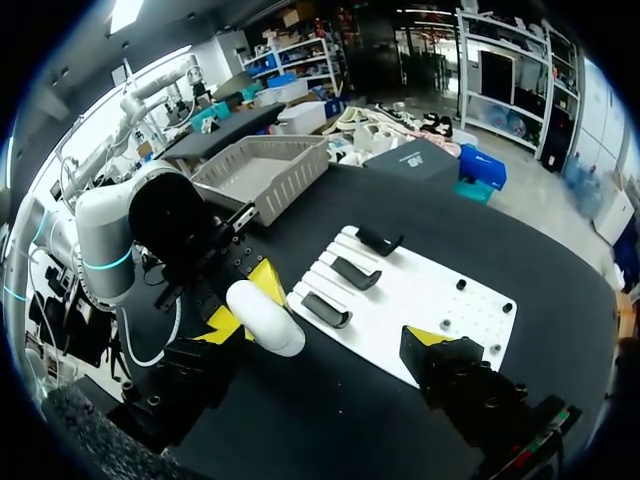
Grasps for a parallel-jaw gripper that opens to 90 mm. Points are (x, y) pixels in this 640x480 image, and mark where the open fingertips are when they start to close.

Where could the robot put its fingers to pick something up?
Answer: [[318, 329], [338, 301]]

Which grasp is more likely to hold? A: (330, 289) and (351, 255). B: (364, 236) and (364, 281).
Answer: A

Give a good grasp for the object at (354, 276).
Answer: [[346, 291], [363, 267]]

